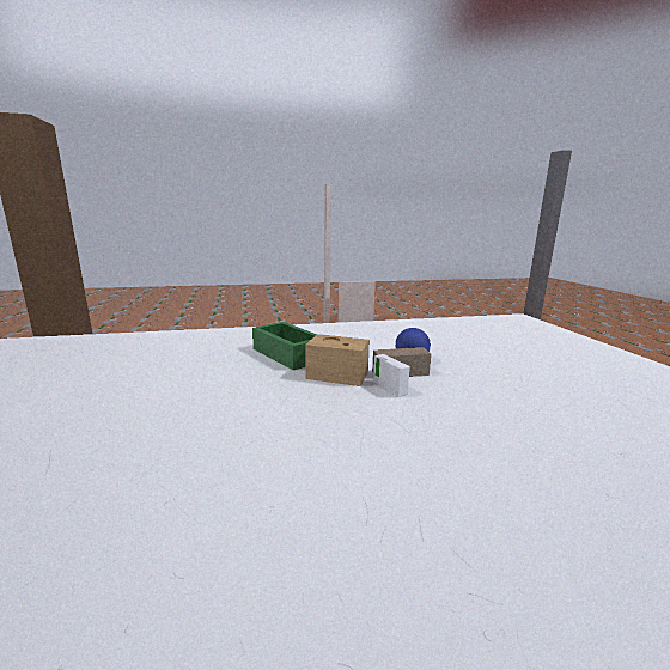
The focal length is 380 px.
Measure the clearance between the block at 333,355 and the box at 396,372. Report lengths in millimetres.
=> Approx. 15 millimeters.
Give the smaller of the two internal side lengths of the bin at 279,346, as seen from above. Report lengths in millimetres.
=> Approx. 48 millimeters.
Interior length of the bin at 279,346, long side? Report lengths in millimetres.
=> Approx. 106 millimeters.
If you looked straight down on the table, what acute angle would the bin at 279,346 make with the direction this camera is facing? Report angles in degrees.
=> Approx. 41°.
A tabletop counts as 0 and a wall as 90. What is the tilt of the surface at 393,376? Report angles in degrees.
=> Approx. 90°.
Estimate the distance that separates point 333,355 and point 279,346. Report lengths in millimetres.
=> Approx. 112 millimeters.
